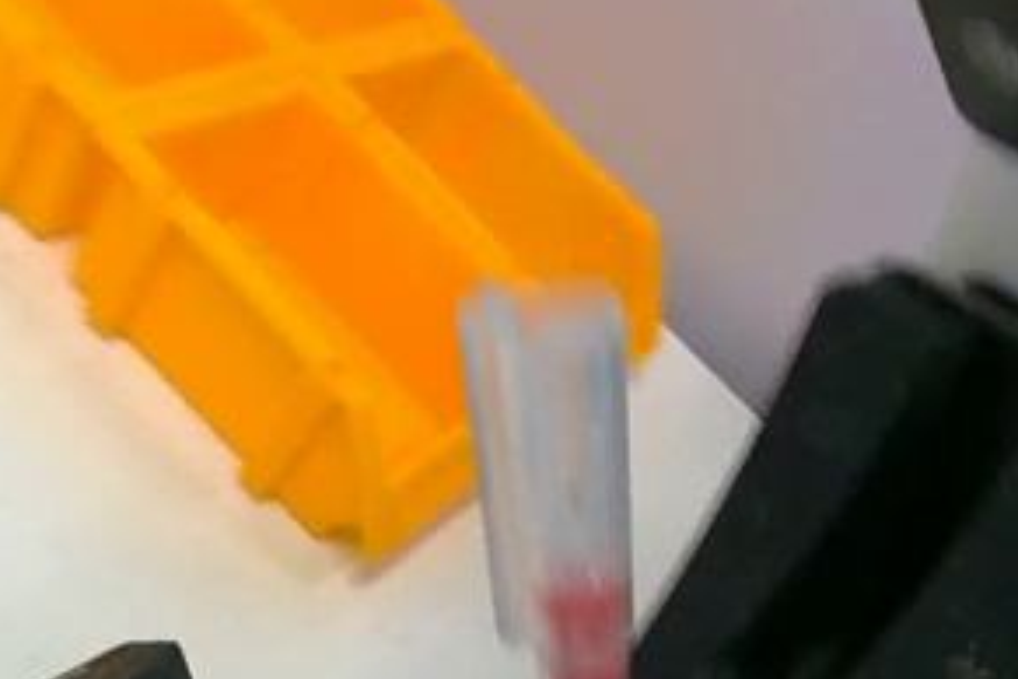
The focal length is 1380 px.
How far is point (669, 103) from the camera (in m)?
0.754
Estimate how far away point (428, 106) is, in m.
0.671
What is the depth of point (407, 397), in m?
0.611
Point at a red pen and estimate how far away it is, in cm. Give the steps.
Position in the image: (554, 561)
Edges: (495, 585), (632, 582)
Size in the image = sqrt((632 - 495)**2 + (585 - 582)**2) = 137 px
Physical size ~ 1.4 cm
Depth = focal length * physical size / size in the image = 1380 * 1.4 / 137 = 14.1 cm
